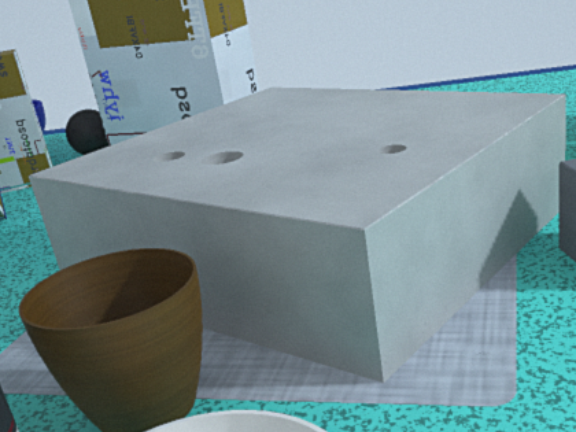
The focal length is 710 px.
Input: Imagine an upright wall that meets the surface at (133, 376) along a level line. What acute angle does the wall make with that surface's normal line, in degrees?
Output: 79°
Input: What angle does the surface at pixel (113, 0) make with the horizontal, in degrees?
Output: 90°
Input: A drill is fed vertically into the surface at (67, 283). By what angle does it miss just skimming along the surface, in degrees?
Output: 3°
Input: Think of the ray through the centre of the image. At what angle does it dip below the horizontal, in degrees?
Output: 21°
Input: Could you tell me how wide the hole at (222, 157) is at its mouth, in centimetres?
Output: 2 cm
